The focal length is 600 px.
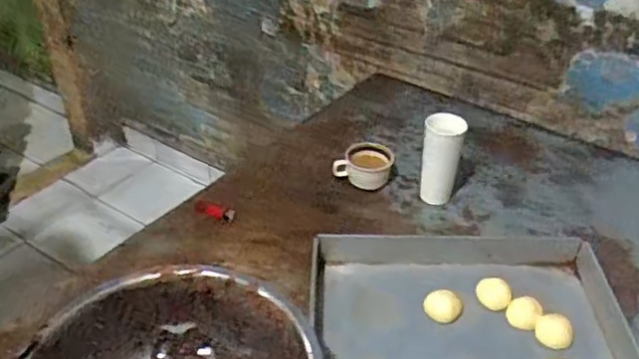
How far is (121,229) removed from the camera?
2230 mm

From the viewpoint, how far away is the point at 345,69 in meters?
1.703

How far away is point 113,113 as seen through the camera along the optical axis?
243.4 cm

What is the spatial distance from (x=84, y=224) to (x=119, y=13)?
76.4 cm

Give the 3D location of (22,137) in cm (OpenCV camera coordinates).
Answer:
(-124.9, -17.6, 254.2)

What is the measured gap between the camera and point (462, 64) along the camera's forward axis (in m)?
1.464

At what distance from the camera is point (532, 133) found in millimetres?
1347

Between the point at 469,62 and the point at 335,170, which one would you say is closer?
the point at 335,170

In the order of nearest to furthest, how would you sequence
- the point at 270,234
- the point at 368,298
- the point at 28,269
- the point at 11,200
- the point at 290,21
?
the point at 368,298, the point at 270,234, the point at 290,21, the point at 28,269, the point at 11,200

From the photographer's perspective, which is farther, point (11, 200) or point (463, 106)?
point (11, 200)

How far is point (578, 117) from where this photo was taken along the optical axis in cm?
133.6

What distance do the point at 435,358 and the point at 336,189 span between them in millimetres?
401

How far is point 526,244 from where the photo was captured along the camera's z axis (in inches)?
37.89

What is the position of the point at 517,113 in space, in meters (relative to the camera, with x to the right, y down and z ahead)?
(0.472, -0.157, 1.408)

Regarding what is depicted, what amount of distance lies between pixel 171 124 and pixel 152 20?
0.433 metres

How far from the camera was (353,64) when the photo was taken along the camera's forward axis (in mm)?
1658

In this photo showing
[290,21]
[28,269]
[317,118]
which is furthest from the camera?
[28,269]

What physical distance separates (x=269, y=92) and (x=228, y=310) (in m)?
1.204

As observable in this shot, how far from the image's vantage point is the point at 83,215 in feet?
7.226

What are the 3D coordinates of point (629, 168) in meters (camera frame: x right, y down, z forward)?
(0.651, -0.023, 1.231)

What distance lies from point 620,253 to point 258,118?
4.308 feet

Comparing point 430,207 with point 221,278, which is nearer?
point 221,278

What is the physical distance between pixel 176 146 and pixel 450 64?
4.258 feet
